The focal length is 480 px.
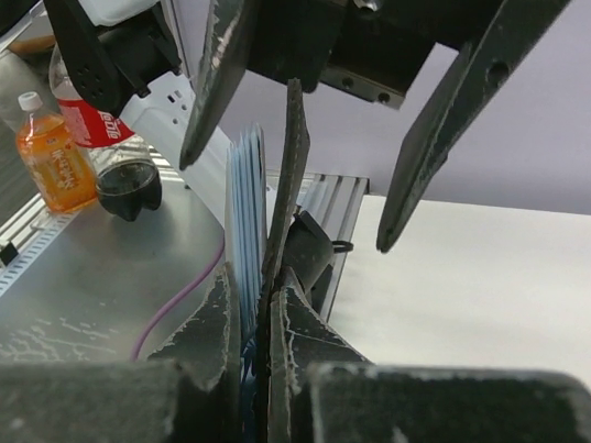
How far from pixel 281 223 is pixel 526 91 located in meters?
0.626

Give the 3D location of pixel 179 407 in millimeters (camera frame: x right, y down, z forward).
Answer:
(-9, 14, 36)

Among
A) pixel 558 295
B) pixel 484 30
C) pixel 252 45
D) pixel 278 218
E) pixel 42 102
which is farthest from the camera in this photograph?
pixel 42 102

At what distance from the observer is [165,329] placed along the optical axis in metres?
0.588

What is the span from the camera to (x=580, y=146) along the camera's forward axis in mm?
671

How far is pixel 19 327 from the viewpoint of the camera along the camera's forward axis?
60.8cm

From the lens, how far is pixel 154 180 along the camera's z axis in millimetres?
750

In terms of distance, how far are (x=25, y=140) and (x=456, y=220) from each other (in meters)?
0.662

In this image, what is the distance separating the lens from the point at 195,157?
0.641ft

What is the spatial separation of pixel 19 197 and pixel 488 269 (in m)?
2.304

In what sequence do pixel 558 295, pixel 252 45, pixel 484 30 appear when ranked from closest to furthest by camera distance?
pixel 484 30 < pixel 252 45 < pixel 558 295

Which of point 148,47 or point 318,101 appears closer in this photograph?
point 148,47

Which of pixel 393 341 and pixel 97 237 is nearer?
pixel 393 341

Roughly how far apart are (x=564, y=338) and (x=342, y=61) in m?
0.454

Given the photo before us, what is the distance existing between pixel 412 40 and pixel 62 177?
0.680 metres

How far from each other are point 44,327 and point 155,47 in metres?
0.400

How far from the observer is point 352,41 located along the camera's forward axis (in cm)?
23.0

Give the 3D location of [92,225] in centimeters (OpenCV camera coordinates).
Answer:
(-33.6, 0.7, 76.5)

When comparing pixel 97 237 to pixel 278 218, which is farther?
pixel 97 237

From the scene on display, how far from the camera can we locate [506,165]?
71.9cm

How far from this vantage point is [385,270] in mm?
637

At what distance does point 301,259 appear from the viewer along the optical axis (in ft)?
1.587

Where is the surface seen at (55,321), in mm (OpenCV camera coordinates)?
(-320, 134, 612)
